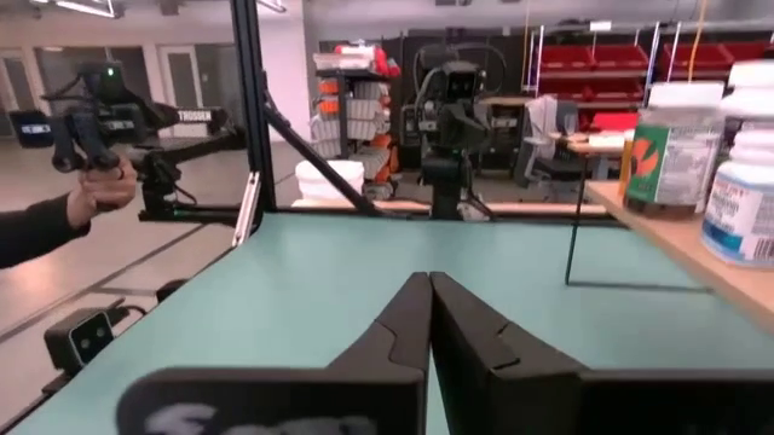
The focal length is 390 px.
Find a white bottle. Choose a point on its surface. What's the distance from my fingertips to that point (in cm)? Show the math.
Where the fingertips would meet: pixel (426, 285), depth ≈ 10.9 cm
White bottle: pixel (738, 228), depth ≈ 25.2 cm
Ahead = object depth - fingertip depth = 25.2 - 10.9 = 14.3 cm
Right of the fingertips ≈ 21.7 cm
Down from the fingertips ≈ -1.2 cm
Distance = √(ahead² + right² + down²) = √(14.3² + 21.7² + (-1.2)²) = 26.0 cm
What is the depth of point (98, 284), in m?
2.274
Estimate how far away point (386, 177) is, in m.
3.247
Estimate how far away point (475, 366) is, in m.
0.063
